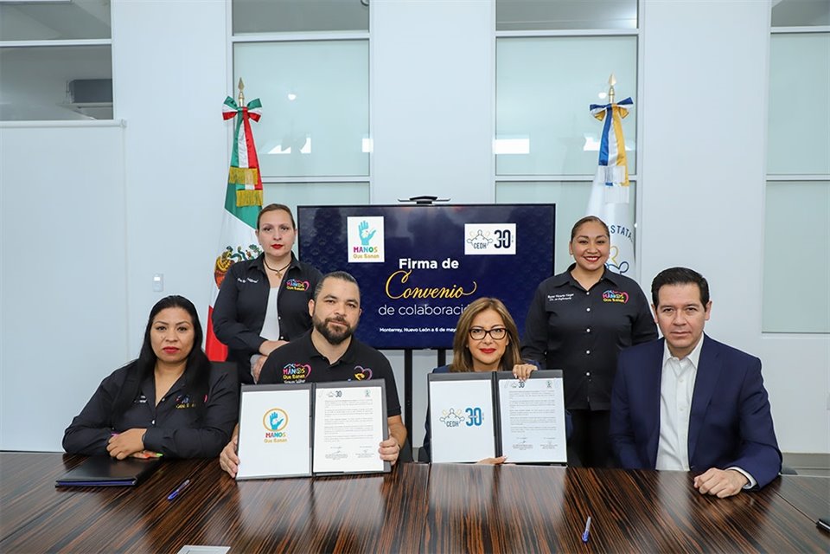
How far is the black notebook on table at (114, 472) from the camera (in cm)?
173.2
